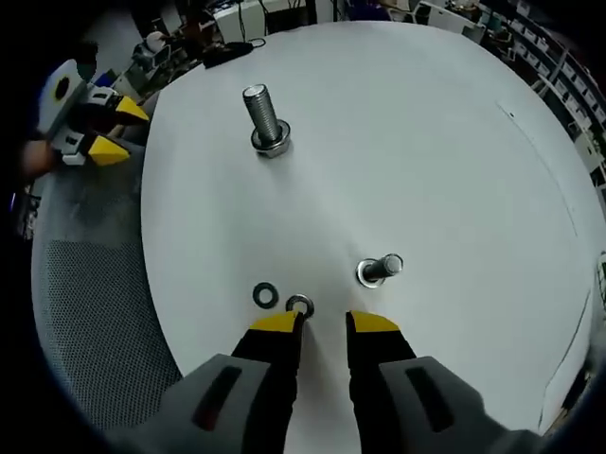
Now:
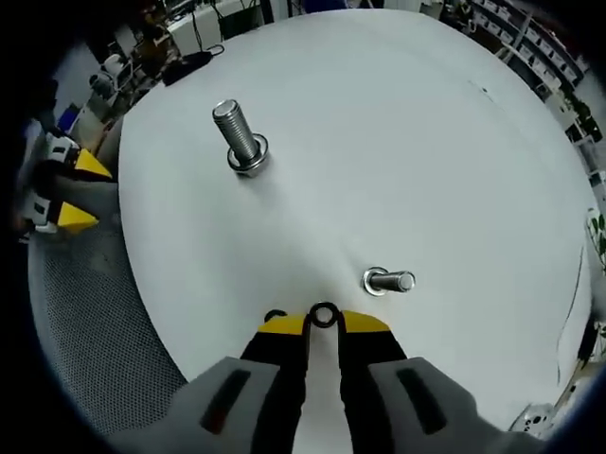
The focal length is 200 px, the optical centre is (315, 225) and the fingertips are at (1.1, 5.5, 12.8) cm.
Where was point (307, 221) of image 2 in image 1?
[316, 206]
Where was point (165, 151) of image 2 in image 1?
[194, 127]
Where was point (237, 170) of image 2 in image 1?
[258, 149]
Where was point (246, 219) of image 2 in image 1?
[259, 196]
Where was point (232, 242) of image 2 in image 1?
[242, 219]
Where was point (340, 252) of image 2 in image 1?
[341, 240]
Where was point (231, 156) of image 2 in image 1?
[255, 136]
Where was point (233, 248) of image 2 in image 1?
[242, 224]
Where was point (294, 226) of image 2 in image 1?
[304, 209]
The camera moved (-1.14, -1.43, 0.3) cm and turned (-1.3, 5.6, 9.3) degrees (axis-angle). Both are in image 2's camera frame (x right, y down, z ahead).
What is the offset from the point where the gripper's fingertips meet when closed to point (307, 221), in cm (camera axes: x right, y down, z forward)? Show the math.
Match in image 1: (316, 206)
Lens distortion: small
Without the rotation = (316, 206) rotated by (1.3, -5.6, -9.3) degrees = (293, 203)
Disparity in y = 203 - 221 = -18 px
Pixels from centre = 203 - 225 = -22 px
Depth = (focal length * move down - pixels from centre * move ahead) / disparity = (200 * (-1.43) - (-22) * 0.3) / (-18) = (-286 - (-6.6)) / (-18) = -279.4 / (-18) = 15.5 cm
Right of the camera = (x - centre x) * depth / focal length = (307 - 315) * 15.5 / 200 = -0.6 cm
Down from the camera = (y - centre y) * depth / focal length = (221 - 225) * 15.5 / 200 = -0.3 cm
From the fingertips = (right, down, depth) - fingertips = (-0.6, -0.3, 15.5) - (1.1, 5.5, 12.8) = (-1.7, -5.8, 2.7) cm
Between the fingers? no
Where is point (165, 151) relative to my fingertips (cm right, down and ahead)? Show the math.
Match in image 1: (194, 127)
Lens distortion: too large to triangulate
Depth by eye: about 18.7 cm
Right of the camera: about -19.1 cm
Down from the camera: about -9.3 cm
From the fingertips = (right, down, depth) - fingertips = (-19.1, -9.3, 18.7) - (1.1, 5.5, 12.8) = (-20.2, -14.8, 5.9) cm
Between the fingers? no
